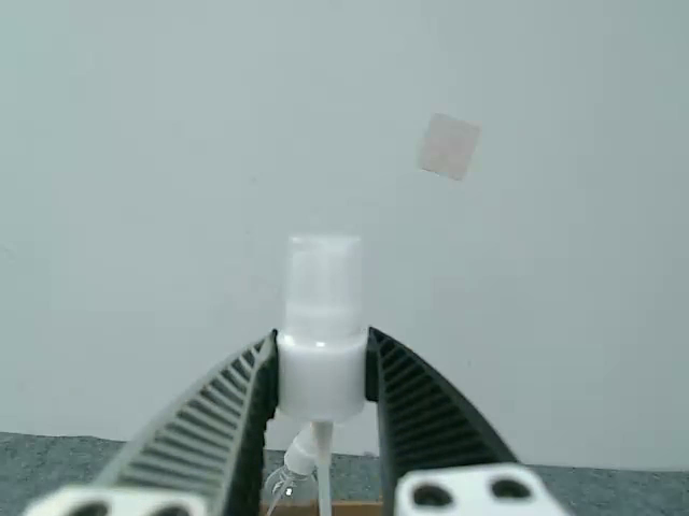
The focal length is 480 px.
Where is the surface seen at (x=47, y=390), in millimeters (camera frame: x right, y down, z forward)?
(-311, 135, 513)

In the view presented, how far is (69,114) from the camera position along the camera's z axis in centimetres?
44.0

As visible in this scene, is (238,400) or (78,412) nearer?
(238,400)

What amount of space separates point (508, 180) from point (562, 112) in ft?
0.282

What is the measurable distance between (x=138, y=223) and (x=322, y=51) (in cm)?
24.4

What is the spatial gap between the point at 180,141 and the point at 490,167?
12.32 inches

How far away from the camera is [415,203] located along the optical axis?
0.513m

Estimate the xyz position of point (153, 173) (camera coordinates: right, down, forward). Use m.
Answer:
(-0.182, -0.085, 0.468)

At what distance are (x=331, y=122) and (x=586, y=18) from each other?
0.275 meters

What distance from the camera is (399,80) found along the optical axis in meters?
0.475

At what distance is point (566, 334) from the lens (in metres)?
0.588

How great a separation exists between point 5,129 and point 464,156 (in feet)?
1.423

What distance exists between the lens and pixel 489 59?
0.482 meters

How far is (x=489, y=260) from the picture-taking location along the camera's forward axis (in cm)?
54.3

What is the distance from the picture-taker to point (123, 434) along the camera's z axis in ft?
1.773

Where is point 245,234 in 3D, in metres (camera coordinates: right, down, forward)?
(-0.100, -0.028, 0.499)

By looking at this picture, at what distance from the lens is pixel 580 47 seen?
491 millimetres

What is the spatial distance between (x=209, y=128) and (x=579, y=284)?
44.5 centimetres

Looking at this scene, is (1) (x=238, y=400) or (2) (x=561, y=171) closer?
(1) (x=238, y=400)

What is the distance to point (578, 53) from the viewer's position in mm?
492

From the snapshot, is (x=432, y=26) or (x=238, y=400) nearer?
(x=238, y=400)
